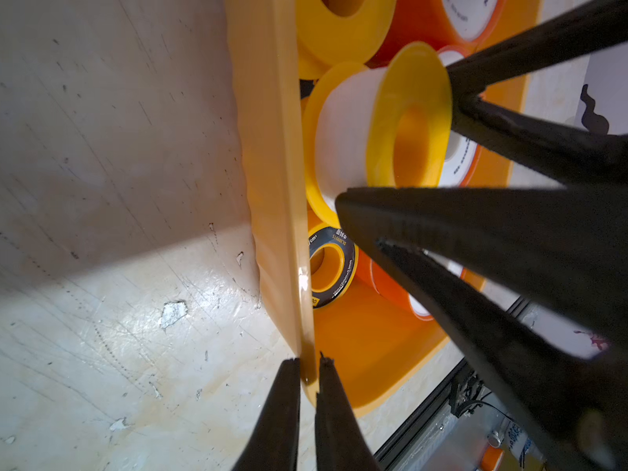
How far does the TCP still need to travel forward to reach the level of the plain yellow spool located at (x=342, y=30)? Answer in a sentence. Counting only the direction the gripper points, the plain yellow spool located at (x=342, y=30) is ahead of the jaw tips by 4.9cm.
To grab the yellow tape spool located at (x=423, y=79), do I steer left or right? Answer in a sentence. The side of the gripper that the yellow tape spool located at (x=423, y=79) is on is the right.
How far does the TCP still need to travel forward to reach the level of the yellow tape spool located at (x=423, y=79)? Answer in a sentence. Counting only the direction the gripper points, the yellow tape spool located at (x=423, y=79) is ahead of the jaw tips by 2.9cm.
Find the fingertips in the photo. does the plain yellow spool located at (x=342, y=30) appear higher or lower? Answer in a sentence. In the photo, the plain yellow spool located at (x=342, y=30) appears higher than the fingertips.
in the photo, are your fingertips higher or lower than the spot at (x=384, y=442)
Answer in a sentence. The fingertips are higher in the photo.
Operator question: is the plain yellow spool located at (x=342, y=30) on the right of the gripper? Yes.
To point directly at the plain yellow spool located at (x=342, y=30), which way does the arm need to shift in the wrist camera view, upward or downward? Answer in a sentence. For pointing at the plain yellow spool located at (x=342, y=30), the required shift in the wrist image is up.
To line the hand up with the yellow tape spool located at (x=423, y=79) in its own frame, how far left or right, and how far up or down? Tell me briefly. You'd move 3.7cm to the right and 8.9cm up.
